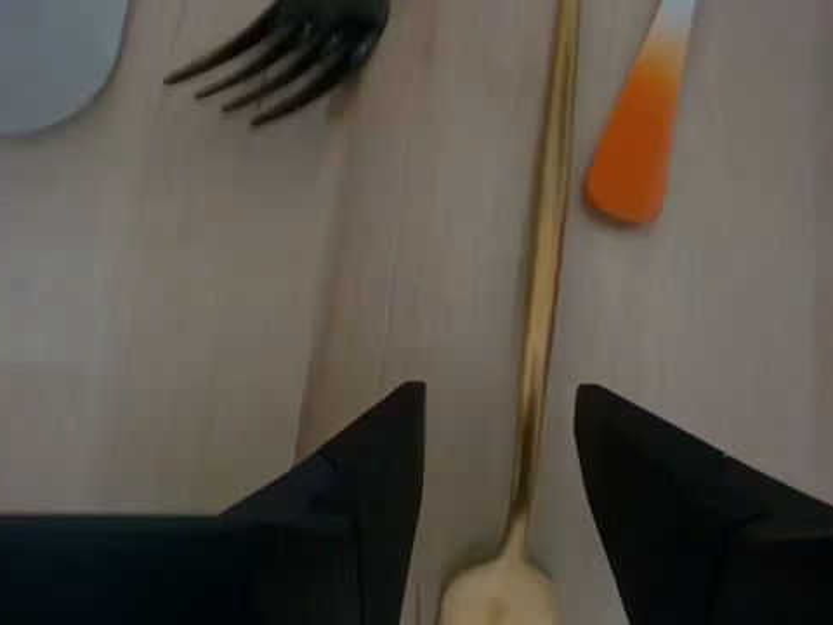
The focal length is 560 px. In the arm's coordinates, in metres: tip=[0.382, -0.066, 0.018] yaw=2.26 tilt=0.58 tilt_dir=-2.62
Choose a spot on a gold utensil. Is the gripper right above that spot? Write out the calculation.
Gold utensil: pixel (498, 592)
Going straight down, the gripper lands at: (493, 421)
Error right in the picture ≈ 0.001 m
Error up in the picture ≈ -0.038 m
Picture right, in the arm's axes = (cos(yaw), sin(yaw)) = (cos(2.26), sin(2.26)) = (-0.636, 0.772)
Picture up, in the arm's axes = (-sin(yaw), cos(yaw)) = (-0.772, -0.636)
Move = error right * picture right + error up * picture up = 0.001 * (-0.636, 0.772) + (-0.038) * (-0.772, -0.636) = (0.029, 0.025) m
New position = tip + move = (0.382, -0.066) + (0.029, 0.025) = (0.411, -0.041) m
Length of the move = sqrt(0.029^2 + 0.025^2) = 0.038 m
Lined up (within 0.02 m)? 0.038 >= 0.02, so no
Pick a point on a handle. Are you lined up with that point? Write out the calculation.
Handle: pixel (625, 179)
Going straight down, the gripper lands at: (493, 421)
Error right in the picture ≈ 0.033 m
Error up in the picture ≈ 0.059 m
Picture right, in the arm's axes = (cos(yaw), sin(yaw)) = (cos(2.26), sin(2.26)) = (-0.636, 0.772)
Picture up, in the arm's axes = (-sin(yaw), cos(yaw)) = (-0.772, -0.636)
Move = error right * picture right + error up * picture up = 0.033 * (-0.636, 0.772) + 0.059 * (-0.772, -0.636) = (-0.067, -0.012) m
New position = tip + move = (0.382, -0.066) + (-0.067, -0.012) = (0.315, -0.078) m
Length of the move = sqrt((-0.067)^2 + (-0.012)^2) = 0.068 m
Lined up (within 0.02 m)? 0.068 >= 0.02, so no
